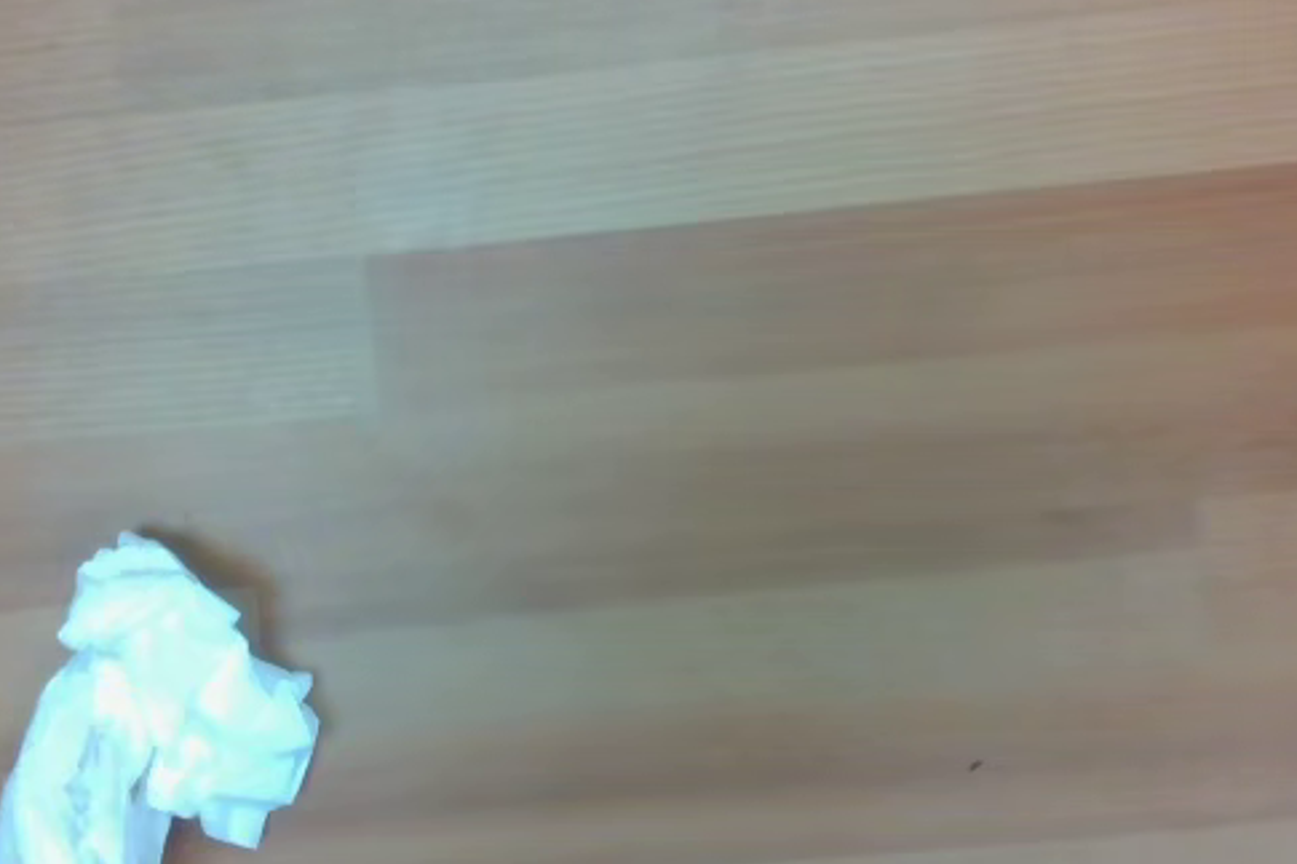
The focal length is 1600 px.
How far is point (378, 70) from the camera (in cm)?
44.3
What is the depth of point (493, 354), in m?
0.442
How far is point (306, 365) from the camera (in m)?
0.442
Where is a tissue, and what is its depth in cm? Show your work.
Position in the image: (148, 739)
Endpoints: (32, 712), (290, 801)
Apparent size = √((290 − 32)² + (801 − 712)²) = 273 px
True size ≈ 7.2 cm
Depth = focal length × true size / apparent size = 1600 × 7.2 / 273 = 42.2 cm
